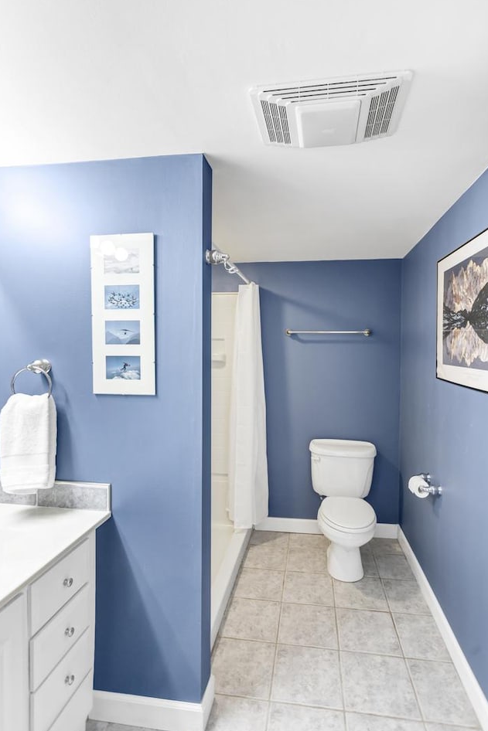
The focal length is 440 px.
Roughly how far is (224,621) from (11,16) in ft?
8.75

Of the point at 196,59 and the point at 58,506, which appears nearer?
the point at 196,59

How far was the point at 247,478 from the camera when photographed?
3139 mm

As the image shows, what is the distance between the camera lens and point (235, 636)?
2303 mm

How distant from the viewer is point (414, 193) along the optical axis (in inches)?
80.7

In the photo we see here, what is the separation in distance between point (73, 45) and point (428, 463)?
8.27ft

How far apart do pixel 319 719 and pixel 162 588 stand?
2.77 ft

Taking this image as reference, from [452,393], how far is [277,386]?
60.9 inches

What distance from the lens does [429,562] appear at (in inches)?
101

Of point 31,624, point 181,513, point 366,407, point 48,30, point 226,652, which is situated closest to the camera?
point 48,30

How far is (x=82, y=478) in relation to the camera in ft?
5.88

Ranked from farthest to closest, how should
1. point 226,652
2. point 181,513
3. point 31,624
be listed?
point 226,652 → point 181,513 → point 31,624

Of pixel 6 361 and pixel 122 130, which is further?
pixel 6 361

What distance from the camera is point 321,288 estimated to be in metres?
3.43

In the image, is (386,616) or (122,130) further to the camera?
(386,616)

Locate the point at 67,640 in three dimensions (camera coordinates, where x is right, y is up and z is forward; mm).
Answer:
(-608, -948, 1513)

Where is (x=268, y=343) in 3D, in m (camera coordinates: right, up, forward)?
(0.20, 0.18, 3.51)

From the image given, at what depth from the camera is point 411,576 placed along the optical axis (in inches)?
114

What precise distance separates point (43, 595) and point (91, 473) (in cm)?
50

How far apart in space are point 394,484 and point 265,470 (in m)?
1.02

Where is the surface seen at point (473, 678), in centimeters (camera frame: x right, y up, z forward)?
(97, -133, 186)

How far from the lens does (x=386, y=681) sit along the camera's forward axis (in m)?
1.99

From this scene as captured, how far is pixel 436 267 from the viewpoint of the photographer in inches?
96.5
